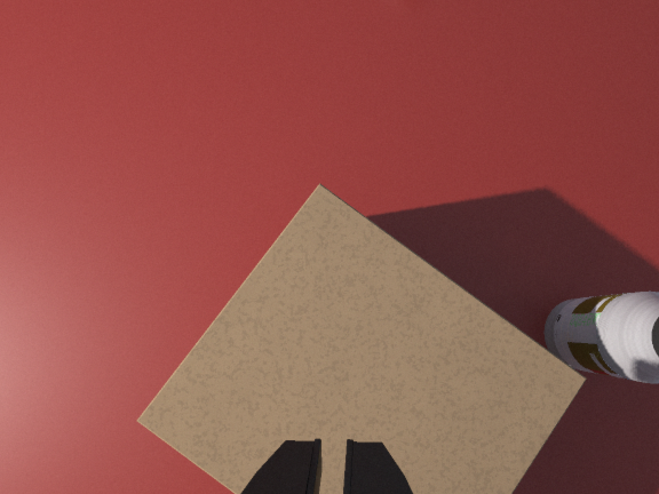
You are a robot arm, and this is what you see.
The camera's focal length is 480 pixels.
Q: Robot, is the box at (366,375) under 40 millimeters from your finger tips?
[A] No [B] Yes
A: A
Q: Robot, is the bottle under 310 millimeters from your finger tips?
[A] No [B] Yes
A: B
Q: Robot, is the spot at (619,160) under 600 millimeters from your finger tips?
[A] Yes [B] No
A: A
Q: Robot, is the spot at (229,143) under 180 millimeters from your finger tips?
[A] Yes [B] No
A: B
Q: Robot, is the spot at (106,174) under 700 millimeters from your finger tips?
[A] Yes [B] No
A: A
